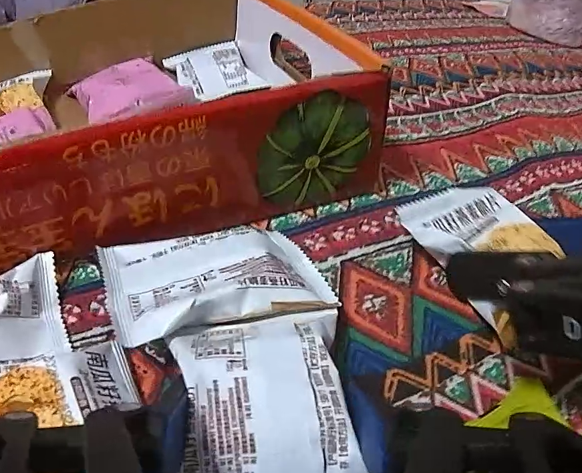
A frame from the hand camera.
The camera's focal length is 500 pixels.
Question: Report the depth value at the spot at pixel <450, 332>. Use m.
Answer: 0.190

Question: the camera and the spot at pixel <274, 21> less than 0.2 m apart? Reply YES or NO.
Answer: NO

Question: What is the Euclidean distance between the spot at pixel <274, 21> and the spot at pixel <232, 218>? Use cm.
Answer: 16.5

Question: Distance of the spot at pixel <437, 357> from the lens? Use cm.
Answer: 18.2

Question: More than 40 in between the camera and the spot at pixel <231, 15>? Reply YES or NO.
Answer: NO

